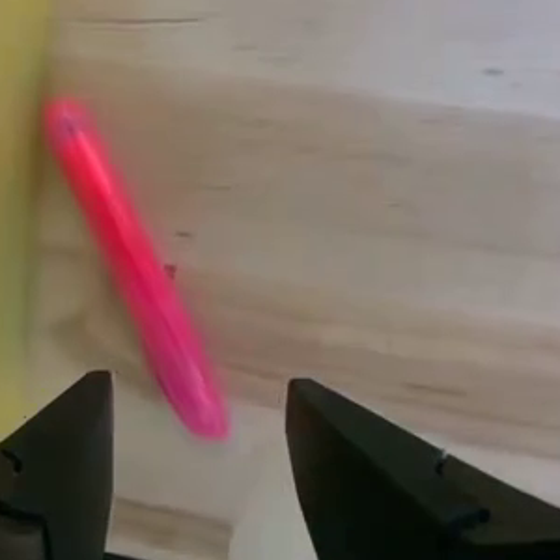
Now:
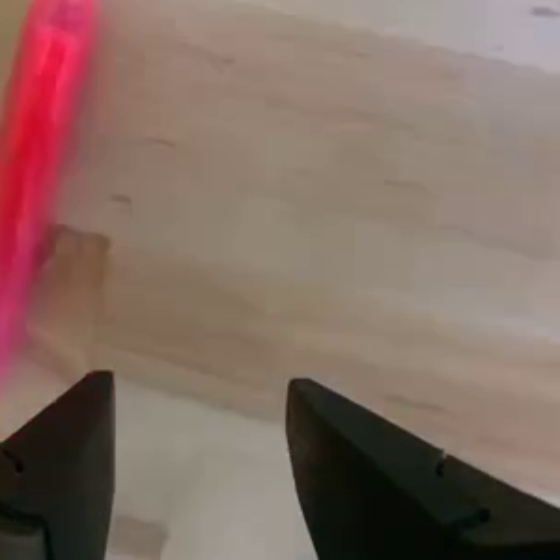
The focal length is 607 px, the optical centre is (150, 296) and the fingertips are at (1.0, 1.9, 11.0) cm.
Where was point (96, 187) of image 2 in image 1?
[167, 226]
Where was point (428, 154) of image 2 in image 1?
[418, 181]
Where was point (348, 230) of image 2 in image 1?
[365, 246]
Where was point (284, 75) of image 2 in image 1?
[300, 130]
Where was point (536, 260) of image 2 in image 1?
[516, 259]
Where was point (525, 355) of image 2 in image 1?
[523, 339]
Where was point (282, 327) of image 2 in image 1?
[323, 330]
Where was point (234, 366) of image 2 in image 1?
[285, 368]
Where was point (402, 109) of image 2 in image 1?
[393, 148]
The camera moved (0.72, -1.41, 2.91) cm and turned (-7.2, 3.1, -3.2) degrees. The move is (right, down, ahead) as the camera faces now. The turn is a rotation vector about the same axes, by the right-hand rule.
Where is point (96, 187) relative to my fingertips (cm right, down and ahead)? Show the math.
Same point in image 1: (167, 226)
Lens distortion: small
Corrected for the turn = (167, 226) rotated by (7.2, -3.1, 3.2) degrees = (140, 147)
Disparity in x = 140 - 96 = 44 px
Pixels from centre = 140 - 150 = -10 px
Depth = (focal length × move right - pixels from centre × move ahead) / disparity = (607 × 0.72 - (-10) × 2.91) / 44 = (437.04 - (-29.1)) / 44 = 466.14 / 44 = 10.6 cm
Right of the camera = (x - centre x) × depth / focal length = (96 - 150) × 10.6 / 607 = -0.9 cm
Down from the camera = (y - centre y) × depth / focal length = (187 - 296) × 10.6 / 607 = -1.9 cm
Offset = (right, down, depth) - fingertips = (-0.9, -1.9, 10.6) - (1.0, 1.9, 11.0) = (-1.9, -3.8, -0.4) cm
Between the fingers? no
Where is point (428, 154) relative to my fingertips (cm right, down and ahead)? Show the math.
Same point in image 1: (418, 181)
Lens distortion: small
Corrected for the turn = (418, 181) rotated by (7.2, -3.1, 3.2) degrees = (395, 118)
Disparity in y = 118 - 154 = -36 px
Pixels from centre = 118 - 296 = -178 px
Depth = (focal length × move down - pixels from centre × move ahead) / disparity = (607 × (-1.41) - (-178) × 2.91) / (-36) = (-855.87 - (-517.98)) / (-36) = -337.89 / (-36) = 9.4 cm
Right of the camera = (x - centre x) × depth / focal length = (428 - 150) × 9.4 / 607 = 4.3 cm
Down from the camera = (y - centre y) × depth / focal length = (154 - 296) × 9.4 / 607 = -2.2 cm
Offset = (right, down, depth) - fingertips = (4.3, -2.2, 9.4) - (1.0, 1.9, 11.0) = (3.3, -4.1, -1.6) cm
Between the fingers? no
